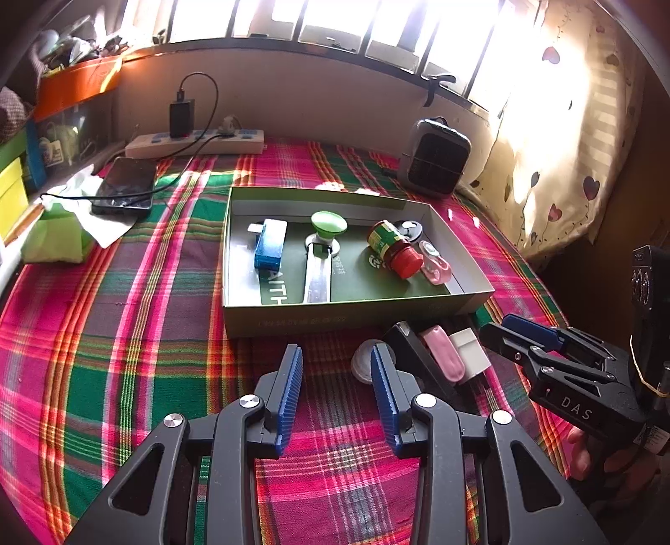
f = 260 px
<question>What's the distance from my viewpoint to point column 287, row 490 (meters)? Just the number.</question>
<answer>0.108</answer>
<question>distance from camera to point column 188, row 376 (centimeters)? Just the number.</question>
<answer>13.7</answer>
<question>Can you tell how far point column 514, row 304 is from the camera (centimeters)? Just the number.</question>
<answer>27.8</answer>
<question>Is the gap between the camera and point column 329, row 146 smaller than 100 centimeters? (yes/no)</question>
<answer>Yes</answer>
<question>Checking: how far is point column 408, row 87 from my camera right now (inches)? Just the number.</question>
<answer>17.0</answer>
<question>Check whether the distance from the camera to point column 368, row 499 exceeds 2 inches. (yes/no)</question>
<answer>Yes</answer>
